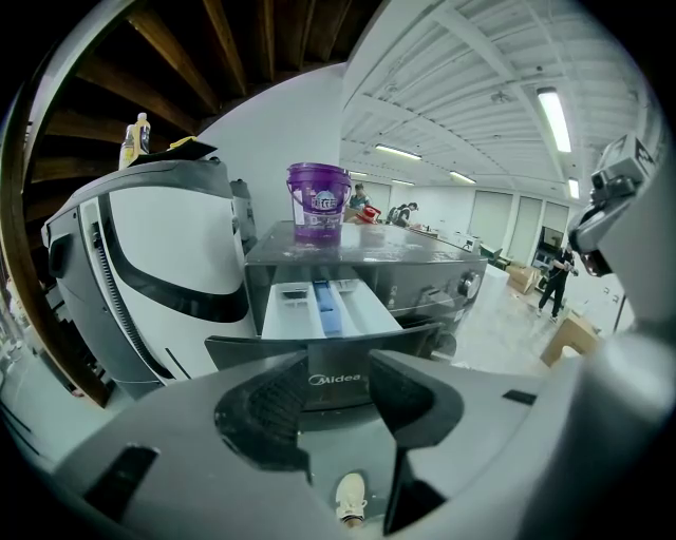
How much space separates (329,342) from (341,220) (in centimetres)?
38.9

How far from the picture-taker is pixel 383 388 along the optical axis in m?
0.08

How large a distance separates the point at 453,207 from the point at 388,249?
20.901ft

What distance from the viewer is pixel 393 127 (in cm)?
255.0

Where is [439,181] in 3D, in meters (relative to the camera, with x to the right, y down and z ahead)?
(3.851, -3.315, 4.925)

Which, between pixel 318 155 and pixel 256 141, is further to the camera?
pixel 318 155

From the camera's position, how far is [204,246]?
352mm

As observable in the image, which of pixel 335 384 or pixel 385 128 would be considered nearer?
pixel 335 384

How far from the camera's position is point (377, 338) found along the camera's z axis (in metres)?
0.11

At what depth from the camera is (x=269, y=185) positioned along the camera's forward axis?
55.02 inches

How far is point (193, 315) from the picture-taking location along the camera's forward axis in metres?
0.35

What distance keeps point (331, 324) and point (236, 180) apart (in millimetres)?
1399

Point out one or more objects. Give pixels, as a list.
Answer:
- shoe (350,496)
- detergent drawer (325,309)

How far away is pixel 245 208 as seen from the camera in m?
1.11

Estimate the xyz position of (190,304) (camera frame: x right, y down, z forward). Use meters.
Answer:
(-0.404, 0.095, 0.341)

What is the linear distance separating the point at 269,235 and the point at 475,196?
662.3 centimetres

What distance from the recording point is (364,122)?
8.598 feet

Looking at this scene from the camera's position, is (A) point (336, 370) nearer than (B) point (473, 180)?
Yes
